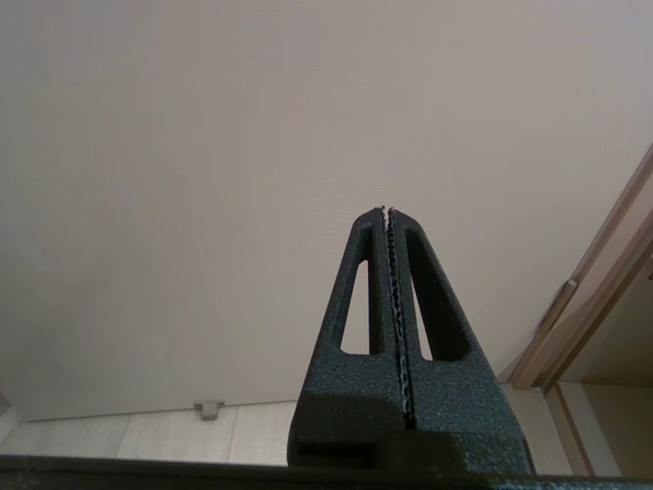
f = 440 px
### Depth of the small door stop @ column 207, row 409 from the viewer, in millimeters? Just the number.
788

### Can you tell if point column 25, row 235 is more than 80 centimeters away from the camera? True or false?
False

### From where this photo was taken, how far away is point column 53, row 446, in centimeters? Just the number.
76

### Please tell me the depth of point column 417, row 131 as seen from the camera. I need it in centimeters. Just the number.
49

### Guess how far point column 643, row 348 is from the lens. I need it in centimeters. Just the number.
74

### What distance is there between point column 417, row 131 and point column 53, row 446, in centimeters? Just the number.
80

